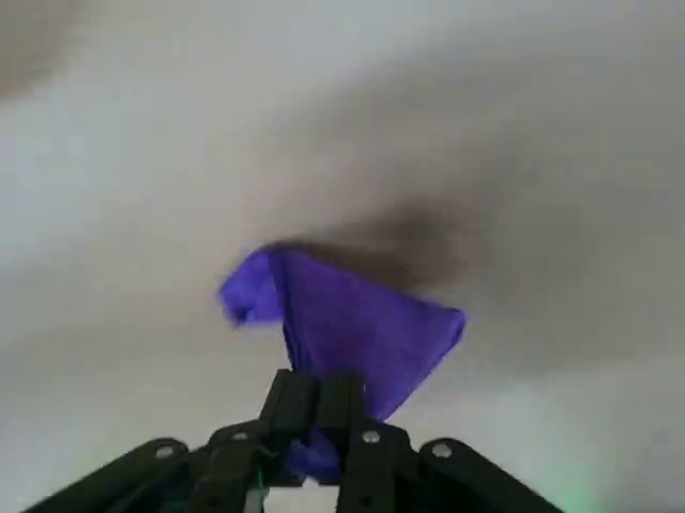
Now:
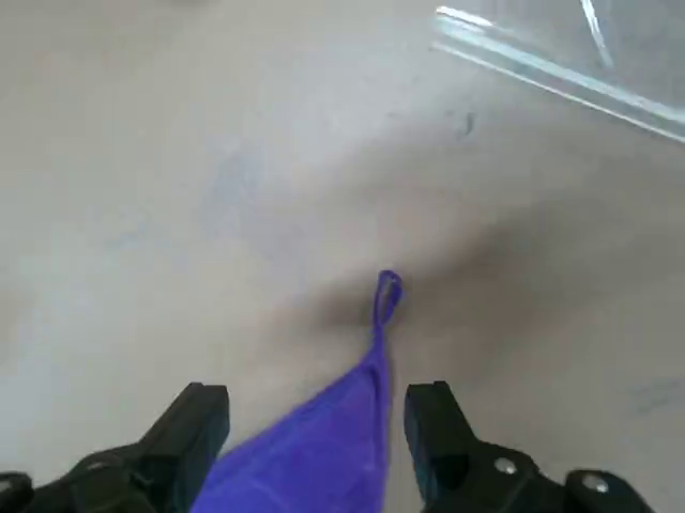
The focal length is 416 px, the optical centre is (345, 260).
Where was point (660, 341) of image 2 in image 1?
out of view
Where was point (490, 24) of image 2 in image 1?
out of view
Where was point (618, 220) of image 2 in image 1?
out of view
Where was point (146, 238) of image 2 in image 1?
out of view
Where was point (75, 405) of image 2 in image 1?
[230, 52]
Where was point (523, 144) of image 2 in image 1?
out of view
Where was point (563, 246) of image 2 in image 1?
out of view
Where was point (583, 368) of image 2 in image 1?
out of view
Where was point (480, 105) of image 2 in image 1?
out of view
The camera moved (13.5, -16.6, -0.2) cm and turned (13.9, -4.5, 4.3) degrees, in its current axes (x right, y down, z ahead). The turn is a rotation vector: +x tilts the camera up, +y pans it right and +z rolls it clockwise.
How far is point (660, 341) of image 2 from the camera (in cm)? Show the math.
Same point in image 1: out of view, so can't triangulate
Depth ≈ 20.8 cm
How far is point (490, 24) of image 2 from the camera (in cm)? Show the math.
Same point in image 1: out of view, so can't triangulate
Depth ≈ 18.4 cm
